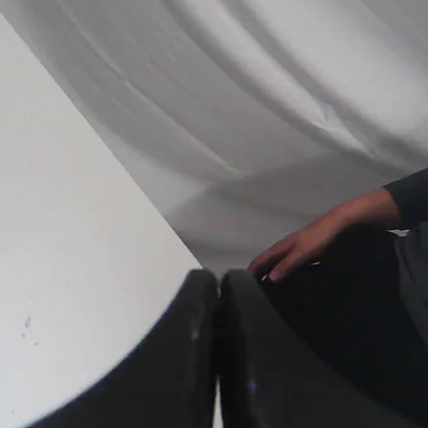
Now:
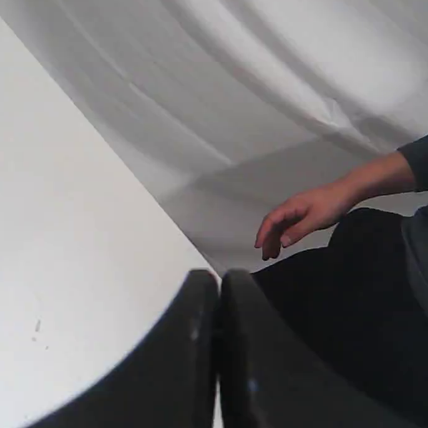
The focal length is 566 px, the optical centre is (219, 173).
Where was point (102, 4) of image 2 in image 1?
[100, 1]
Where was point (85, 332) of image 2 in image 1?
[75, 329]
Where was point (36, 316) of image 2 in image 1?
[26, 312]
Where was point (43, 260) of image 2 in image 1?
[34, 256]
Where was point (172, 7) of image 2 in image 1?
[171, 6]
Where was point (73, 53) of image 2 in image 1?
[70, 49]
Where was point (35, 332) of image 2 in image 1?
[24, 328]
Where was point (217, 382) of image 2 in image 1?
on the gripper
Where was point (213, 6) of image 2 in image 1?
[212, 7]
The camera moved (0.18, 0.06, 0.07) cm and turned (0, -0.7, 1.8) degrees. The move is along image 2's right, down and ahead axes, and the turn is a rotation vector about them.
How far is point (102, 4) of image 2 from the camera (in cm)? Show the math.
In image 1: (100, 1)
Lens distortion: small
Corrected for the turn = (100, 1) rotated by (0, 0.7, -1.8) degrees = (102, 5)
Disparity in y = 5 - 4 = 1 px, too small to triangulate
Depth: about 103.5 cm
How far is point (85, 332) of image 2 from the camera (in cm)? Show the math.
In image 1: (75, 329)
Lens distortion: small
Corrected for the turn = (75, 329) rotated by (0, 0.7, -1.8) degrees = (87, 333)
Disparity in x = 87 - 85 = 2 px, too small to triangulate
Depth: about 44.9 cm
